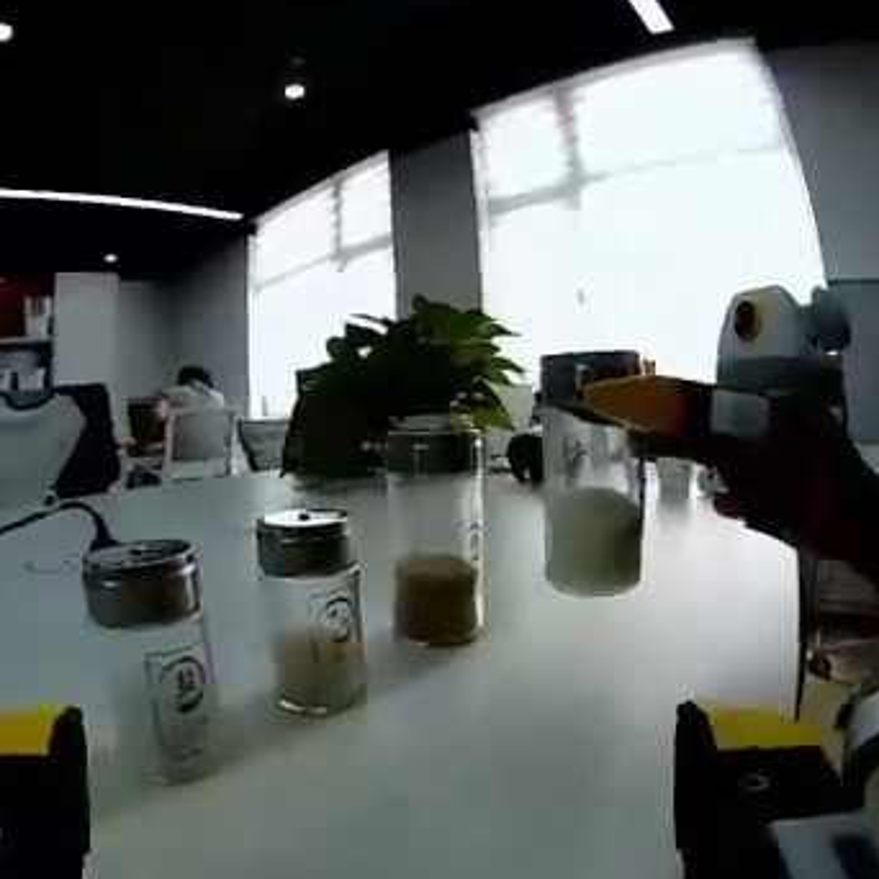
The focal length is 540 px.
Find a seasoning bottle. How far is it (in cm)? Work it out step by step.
Position in the image: (307, 553)
Opposite edges: (265, 616), (357, 608)
Apparent span = √((357 - 265)² + (616 - 608)²) = 92 px
True span ≈ 4.1 cm
Depth = focal length · true span / apparent span = 540 · 4.1 / 92 = 24.1 cm
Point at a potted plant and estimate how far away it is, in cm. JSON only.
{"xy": [433, 363], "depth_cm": 97.9}
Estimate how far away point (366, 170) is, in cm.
323.8
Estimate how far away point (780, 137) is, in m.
1.512
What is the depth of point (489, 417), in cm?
107.9
